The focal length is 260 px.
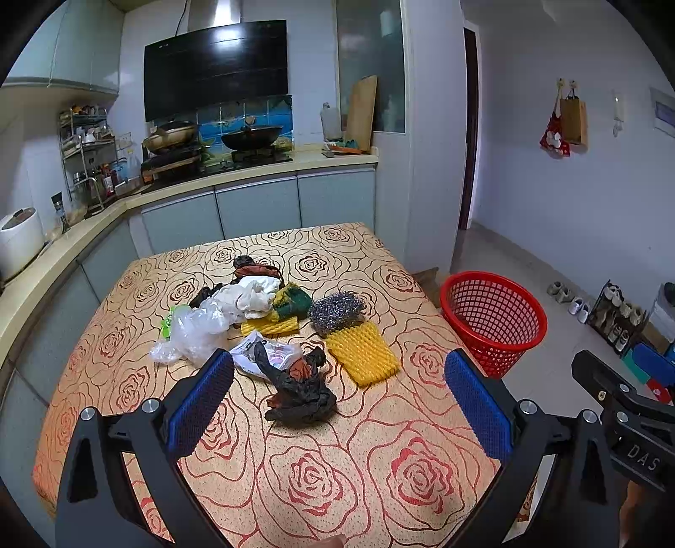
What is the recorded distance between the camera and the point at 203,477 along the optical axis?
17.1 centimetres

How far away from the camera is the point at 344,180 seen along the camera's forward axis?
3.752 ft

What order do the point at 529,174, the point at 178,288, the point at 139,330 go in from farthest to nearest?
the point at 529,174, the point at 178,288, the point at 139,330

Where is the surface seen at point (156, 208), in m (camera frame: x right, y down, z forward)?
(-0.779, -0.309, 0.898)

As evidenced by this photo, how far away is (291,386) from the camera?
197mm

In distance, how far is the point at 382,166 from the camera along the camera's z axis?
3.627 feet

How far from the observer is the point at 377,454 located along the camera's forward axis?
7.96 inches

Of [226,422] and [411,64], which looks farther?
[411,64]

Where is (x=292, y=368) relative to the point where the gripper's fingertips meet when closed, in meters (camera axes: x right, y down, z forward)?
(-0.043, 0.052, 0.113)

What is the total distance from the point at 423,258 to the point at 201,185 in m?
1.06

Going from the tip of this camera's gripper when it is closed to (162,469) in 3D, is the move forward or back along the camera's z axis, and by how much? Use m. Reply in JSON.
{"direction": "back", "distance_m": 0.091}

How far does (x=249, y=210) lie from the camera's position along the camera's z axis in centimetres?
106.5

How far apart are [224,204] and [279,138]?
27.21 inches

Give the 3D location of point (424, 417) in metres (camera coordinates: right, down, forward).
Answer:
(0.091, 0.142, 0.231)

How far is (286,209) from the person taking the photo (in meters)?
1.12

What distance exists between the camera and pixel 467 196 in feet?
7.11

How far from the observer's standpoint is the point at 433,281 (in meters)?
1.22

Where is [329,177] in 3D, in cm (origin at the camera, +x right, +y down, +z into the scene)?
(-3.5, -46.5, 111.1)

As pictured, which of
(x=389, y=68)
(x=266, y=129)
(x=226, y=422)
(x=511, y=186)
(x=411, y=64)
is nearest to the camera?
(x=226, y=422)

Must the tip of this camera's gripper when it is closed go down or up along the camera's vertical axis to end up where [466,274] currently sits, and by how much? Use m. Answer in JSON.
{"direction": "up", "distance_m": 0.046}

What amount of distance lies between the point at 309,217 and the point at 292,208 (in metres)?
0.10

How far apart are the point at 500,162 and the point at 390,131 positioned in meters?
1.48

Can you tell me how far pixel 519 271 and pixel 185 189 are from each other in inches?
86.95

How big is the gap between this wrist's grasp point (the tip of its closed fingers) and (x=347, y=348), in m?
0.17

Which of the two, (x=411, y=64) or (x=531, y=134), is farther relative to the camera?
(x=531, y=134)

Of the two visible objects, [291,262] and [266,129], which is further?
[266,129]

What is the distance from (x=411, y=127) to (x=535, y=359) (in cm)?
124.2
